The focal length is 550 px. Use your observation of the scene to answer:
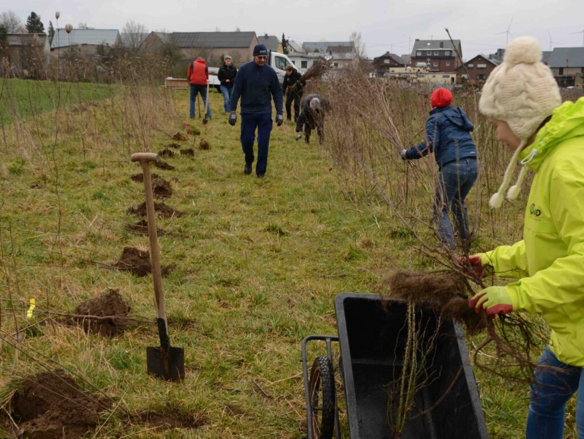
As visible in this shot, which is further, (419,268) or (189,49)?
(189,49)

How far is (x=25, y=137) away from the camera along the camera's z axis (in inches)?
328

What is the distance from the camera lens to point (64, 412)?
2.49 metres

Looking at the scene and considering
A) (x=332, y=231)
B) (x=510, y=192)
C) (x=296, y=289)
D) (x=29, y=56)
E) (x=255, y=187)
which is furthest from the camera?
(x=29, y=56)

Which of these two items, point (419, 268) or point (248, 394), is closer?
point (248, 394)

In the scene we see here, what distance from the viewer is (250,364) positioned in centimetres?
324

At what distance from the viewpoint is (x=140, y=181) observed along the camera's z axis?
7.60 metres

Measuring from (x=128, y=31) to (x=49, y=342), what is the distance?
6574 cm

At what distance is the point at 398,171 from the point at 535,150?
4.85m

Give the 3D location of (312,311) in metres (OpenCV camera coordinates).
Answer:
(0.15, 0.67, 3.98)

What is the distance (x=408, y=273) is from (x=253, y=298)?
6.17 feet

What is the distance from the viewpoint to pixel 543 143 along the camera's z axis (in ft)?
5.71

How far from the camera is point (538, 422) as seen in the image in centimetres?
217

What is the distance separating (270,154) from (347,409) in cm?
899

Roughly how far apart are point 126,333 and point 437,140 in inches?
129

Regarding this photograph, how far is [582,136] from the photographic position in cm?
169

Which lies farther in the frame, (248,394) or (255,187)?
(255,187)

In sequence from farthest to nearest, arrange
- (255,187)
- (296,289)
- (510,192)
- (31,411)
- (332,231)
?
(255,187) → (332,231) → (296,289) → (31,411) → (510,192)

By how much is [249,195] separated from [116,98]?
729cm

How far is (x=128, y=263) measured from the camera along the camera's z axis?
4.54m

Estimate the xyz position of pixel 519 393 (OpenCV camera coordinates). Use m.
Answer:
(1.27, 0.97, 3.06)

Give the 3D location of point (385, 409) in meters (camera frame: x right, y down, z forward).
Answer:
(0.46, 0.93, 2.70)

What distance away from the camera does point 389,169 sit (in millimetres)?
8492
